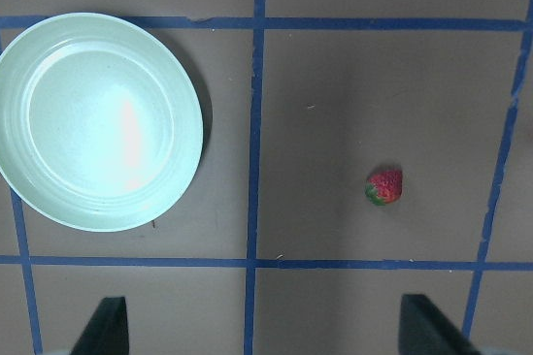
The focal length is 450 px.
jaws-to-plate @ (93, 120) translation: Left: 14.5 centimeters / up: 5.2 centimeters / forward: 27.6 centimeters.
